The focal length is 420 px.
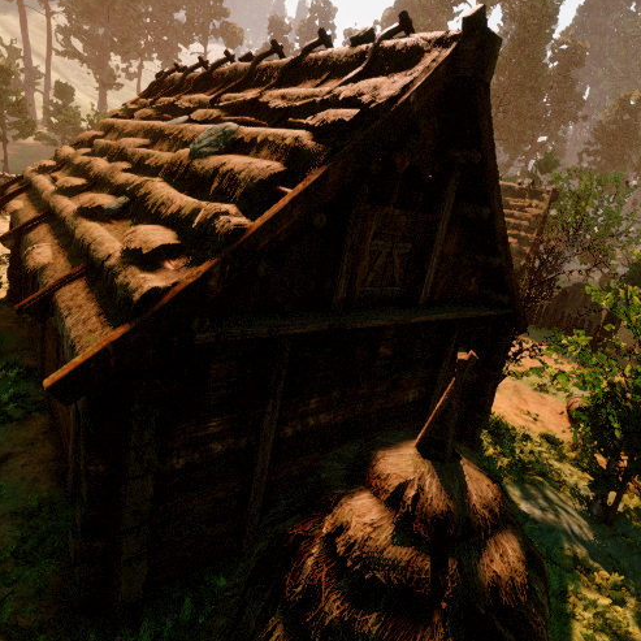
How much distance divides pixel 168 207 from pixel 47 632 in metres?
5.23

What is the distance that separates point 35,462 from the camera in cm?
753

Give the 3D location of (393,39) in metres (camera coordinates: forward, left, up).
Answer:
(5.86, -1.08, 4.15)

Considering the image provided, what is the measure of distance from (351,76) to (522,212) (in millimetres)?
22340

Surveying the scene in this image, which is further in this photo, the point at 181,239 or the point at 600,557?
the point at 600,557

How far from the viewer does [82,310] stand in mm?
4832

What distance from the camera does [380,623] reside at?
2853 mm

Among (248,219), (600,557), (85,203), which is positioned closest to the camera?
(248,219)

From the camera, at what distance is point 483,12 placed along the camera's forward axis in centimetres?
506

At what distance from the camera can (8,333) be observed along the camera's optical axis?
38.4 feet

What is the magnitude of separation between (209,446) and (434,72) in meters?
5.61

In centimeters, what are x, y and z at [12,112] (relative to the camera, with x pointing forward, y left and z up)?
(3316, 2476, 1684)

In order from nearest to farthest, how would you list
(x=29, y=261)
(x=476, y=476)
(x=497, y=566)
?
(x=497, y=566)
(x=476, y=476)
(x=29, y=261)

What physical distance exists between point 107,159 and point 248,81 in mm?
3776

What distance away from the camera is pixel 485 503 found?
3.24 m

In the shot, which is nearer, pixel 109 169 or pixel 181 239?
pixel 181 239

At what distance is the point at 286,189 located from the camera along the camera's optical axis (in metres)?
4.82

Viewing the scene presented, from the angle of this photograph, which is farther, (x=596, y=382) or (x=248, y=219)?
(x=596, y=382)

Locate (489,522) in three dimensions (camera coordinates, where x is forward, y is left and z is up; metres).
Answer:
(3.27, -1.31, -1.54)

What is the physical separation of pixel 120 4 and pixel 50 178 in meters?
58.1

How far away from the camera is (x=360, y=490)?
3.42 m

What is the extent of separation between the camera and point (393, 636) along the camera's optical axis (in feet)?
9.20

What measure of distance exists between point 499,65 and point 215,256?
61.6m
